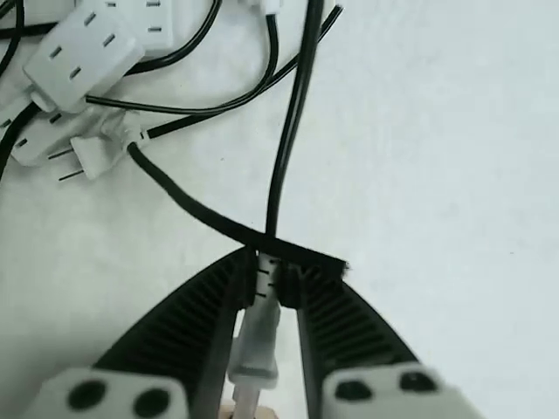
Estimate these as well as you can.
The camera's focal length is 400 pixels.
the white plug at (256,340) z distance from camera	5 in
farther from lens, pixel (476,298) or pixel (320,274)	Pixel (476,298)
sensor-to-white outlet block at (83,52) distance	8 in
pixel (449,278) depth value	10 in
